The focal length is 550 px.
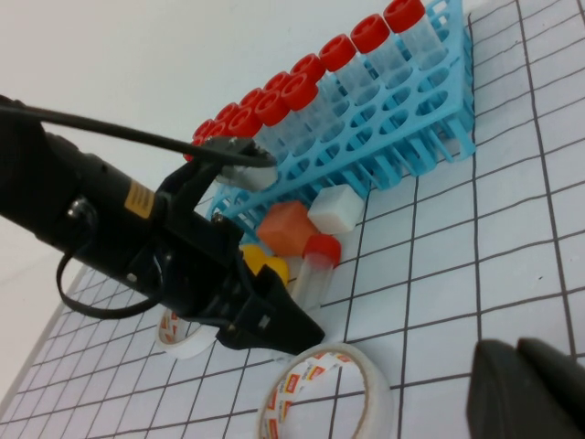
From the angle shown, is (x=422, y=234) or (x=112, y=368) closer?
(x=422, y=234)

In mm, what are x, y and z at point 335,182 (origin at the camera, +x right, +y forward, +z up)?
(41, 452, 37)

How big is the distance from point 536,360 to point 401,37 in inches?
14.25

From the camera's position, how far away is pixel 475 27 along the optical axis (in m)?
0.513

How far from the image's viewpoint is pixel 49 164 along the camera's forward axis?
26.8cm

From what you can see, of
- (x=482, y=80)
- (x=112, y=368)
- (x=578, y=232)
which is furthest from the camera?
(x=112, y=368)

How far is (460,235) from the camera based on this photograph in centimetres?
36.0

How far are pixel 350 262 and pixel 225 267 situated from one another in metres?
0.123

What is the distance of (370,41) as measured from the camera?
1.381 ft

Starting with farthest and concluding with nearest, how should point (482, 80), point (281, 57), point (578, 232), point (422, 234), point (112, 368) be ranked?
1. point (281, 57)
2. point (112, 368)
3. point (482, 80)
4. point (422, 234)
5. point (578, 232)

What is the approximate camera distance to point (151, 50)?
0.667 meters

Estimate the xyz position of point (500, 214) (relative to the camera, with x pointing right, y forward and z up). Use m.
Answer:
(0.135, 0.349, 0.008)

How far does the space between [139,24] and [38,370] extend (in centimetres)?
42.8

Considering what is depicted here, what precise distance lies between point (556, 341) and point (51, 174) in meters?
0.260

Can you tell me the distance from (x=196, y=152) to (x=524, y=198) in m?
0.204

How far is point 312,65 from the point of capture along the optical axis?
0.441 meters

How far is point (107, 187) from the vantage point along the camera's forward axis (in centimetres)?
28.8

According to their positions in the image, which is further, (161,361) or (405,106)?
(161,361)

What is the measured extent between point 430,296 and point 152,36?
47.7 cm

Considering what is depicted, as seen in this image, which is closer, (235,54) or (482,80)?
(482,80)

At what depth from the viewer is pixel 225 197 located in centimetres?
51.5

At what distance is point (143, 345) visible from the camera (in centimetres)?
54.0

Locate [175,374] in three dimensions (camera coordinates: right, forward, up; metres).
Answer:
(-0.094, 0.470, -0.125)
